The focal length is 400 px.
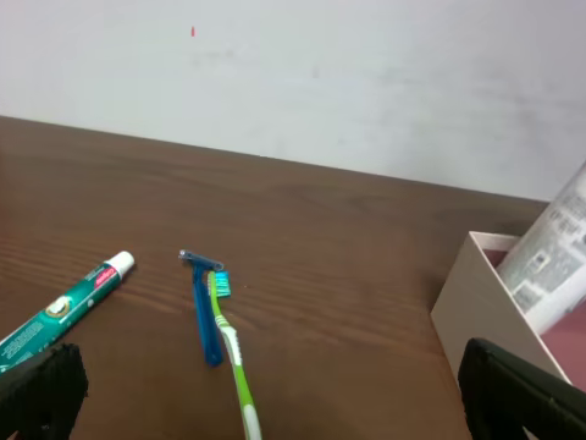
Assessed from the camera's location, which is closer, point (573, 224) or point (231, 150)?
point (573, 224)

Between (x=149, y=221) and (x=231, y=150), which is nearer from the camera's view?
(x=149, y=221)

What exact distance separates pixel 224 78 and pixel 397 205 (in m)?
0.30

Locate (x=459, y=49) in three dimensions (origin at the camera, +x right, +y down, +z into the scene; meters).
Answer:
(0.211, -0.217, 0.519)

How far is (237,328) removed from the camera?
0.32 m

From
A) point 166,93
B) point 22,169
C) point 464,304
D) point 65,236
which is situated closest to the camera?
point 464,304

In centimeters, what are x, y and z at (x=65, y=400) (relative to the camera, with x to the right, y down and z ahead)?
(-5.1, 4.0, 8.4)

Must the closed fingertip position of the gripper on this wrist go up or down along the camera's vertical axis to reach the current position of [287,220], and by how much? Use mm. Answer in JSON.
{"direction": "up", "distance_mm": 33}

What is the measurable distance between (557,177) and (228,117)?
0.49 m

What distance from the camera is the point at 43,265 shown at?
345mm

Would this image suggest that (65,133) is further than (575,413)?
Yes

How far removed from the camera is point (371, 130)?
1.918 feet

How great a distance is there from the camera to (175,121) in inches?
23.69

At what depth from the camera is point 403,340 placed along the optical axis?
1.107 feet

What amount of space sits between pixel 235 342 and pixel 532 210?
0.50m

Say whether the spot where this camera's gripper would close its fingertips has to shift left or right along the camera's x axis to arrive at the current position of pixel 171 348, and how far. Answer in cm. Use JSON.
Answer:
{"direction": "left", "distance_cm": 8.4}

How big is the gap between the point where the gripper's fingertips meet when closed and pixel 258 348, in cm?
22.1

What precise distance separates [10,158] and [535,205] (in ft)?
2.45

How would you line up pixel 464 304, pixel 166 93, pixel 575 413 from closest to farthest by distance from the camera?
pixel 575 413, pixel 464 304, pixel 166 93

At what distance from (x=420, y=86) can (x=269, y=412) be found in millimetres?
459

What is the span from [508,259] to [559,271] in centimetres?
3.1

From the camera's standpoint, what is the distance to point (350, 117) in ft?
1.90

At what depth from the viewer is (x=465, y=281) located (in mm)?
309

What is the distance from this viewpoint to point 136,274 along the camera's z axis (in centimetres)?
35.5

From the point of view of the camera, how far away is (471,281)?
0.987 feet

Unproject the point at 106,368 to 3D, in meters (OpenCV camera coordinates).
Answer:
(-0.132, 0.105, 0.269)

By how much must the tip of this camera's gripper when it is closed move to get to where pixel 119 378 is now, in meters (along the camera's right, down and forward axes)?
(-0.112, 0.075, 0.169)
